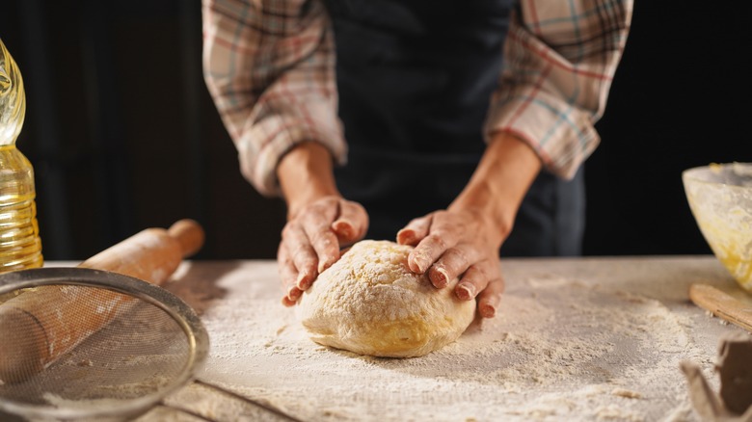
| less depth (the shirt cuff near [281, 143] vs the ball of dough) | The ball of dough. |
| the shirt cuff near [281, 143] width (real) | 137 mm. |
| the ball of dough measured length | 154 mm. |
